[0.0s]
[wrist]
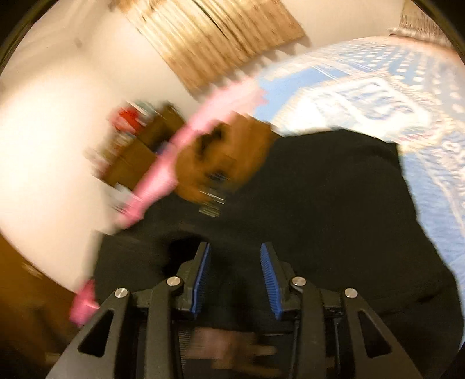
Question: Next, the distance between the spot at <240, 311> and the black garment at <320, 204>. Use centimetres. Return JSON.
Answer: {"estimate_cm": 11.2}

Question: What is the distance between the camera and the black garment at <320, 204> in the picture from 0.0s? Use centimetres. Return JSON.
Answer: {"estimate_cm": 14.5}

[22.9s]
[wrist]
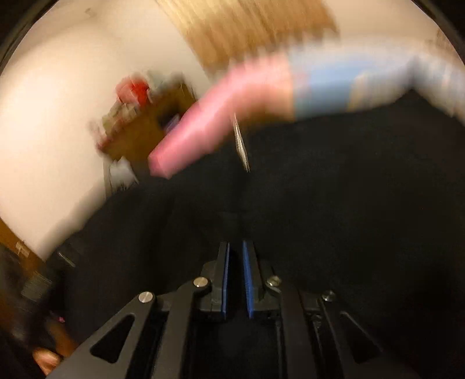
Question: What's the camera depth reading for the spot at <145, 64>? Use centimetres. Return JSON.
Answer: {"estimate_cm": 151.7}

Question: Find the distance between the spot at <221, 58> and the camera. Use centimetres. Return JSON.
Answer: {"estimate_cm": 137.4}

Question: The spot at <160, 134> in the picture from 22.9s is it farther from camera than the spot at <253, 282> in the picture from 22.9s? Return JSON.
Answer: {"estimate": true}

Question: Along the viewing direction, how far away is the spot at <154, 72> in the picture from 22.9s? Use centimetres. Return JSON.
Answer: {"estimate_cm": 157.3}

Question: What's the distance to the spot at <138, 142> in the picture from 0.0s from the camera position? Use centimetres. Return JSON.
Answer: {"estimate_cm": 144.4}

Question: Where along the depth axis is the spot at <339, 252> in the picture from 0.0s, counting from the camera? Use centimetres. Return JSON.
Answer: {"estimate_cm": 11.1}

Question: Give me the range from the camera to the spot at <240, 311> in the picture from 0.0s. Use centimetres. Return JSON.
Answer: {"estimate_cm": 12.1}

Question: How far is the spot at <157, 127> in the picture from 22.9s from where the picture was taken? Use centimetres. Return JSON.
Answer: {"estimate_cm": 137.0}

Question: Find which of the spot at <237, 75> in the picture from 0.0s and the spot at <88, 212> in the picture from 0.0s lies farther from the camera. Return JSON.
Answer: {"estimate": "spot at <237, 75> in the picture from 0.0s"}

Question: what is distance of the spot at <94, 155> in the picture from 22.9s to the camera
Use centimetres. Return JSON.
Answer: {"estimate_cm": 128.9}

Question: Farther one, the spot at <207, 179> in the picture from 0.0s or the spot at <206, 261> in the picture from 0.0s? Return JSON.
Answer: {"estimate": "spot at <207, 179> in the picture from 0.0s"}

